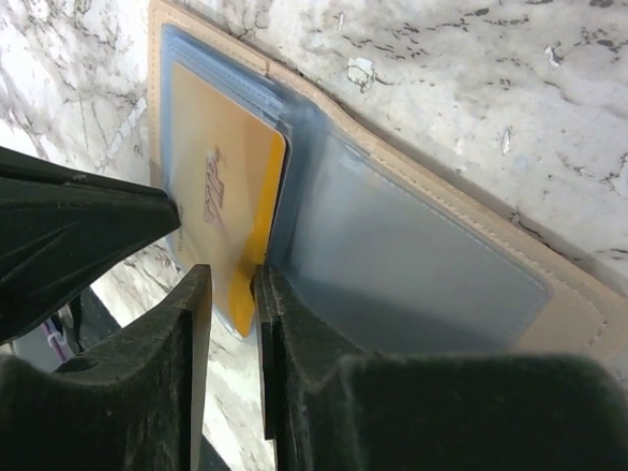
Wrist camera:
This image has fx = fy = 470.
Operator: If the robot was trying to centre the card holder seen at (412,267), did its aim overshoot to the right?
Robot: No.
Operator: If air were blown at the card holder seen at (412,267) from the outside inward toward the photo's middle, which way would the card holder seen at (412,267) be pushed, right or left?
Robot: Left.
